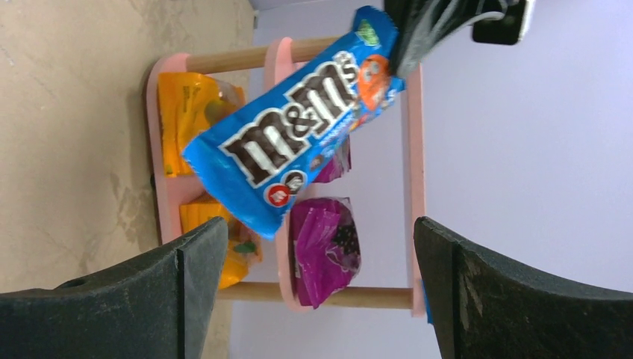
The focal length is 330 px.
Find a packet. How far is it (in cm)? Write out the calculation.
Location: (324, 233)
Opposite edges: (321, 198), (329, 295)
Span in pixels = sqrt((329 - 321)**2 + (295 - 198)**2) = 97 px
Physical span ~ 12.5 cm
Distance = focal length * physical span / span in pixels = 330 * 12.5 / 97 = 42.5 cm
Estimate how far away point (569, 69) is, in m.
0.691
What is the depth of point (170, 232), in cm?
44.0
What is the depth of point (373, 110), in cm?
19.2
